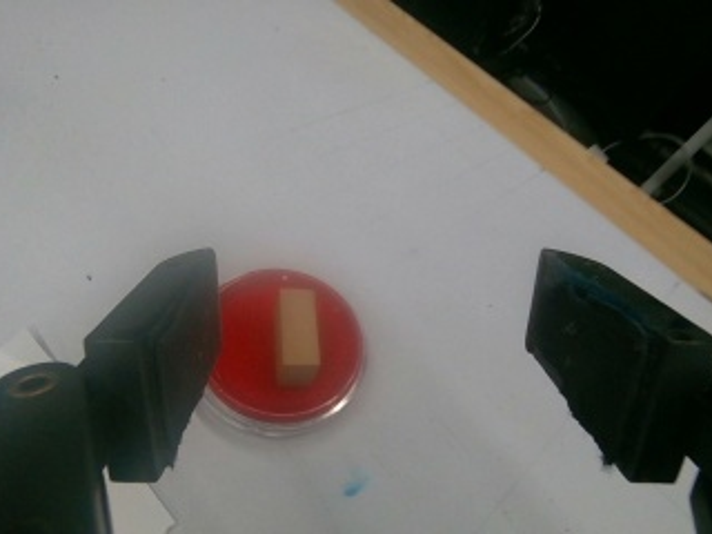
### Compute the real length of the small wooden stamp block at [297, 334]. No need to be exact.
39 mm

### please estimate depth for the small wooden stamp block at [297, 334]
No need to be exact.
196 mm

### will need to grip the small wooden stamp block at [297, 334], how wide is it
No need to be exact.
16 mm

